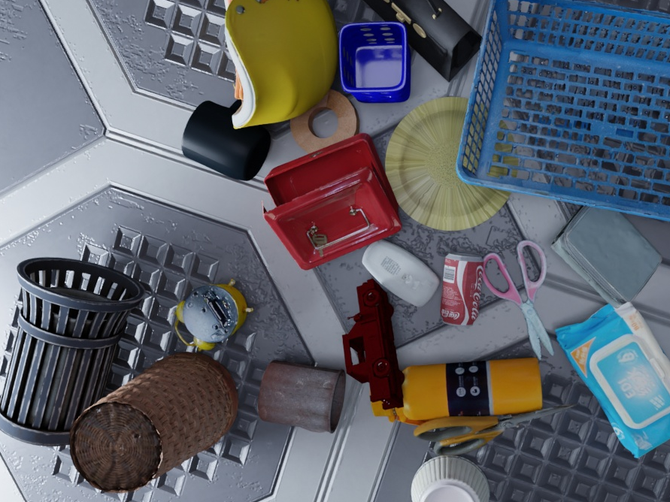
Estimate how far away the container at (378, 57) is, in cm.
90.4
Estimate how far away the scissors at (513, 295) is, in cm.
96.4
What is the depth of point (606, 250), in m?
0.89
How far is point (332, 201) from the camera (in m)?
0.87
